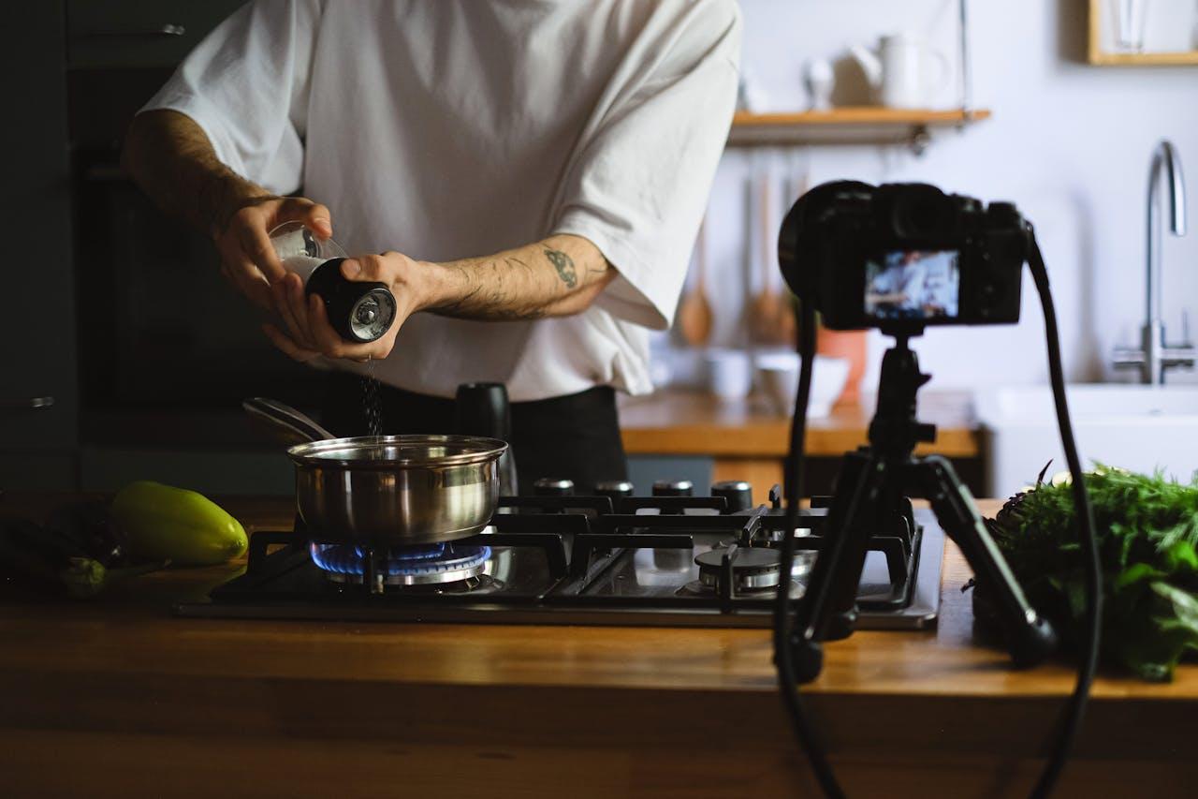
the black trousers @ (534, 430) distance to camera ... 200 cm
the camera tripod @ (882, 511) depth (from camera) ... 115 cm
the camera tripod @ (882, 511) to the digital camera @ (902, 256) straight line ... 15 cm
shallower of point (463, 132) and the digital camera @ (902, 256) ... The digital camera @ (902, 256)
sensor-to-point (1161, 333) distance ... 291 cm
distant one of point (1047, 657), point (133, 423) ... Point (133, 423)
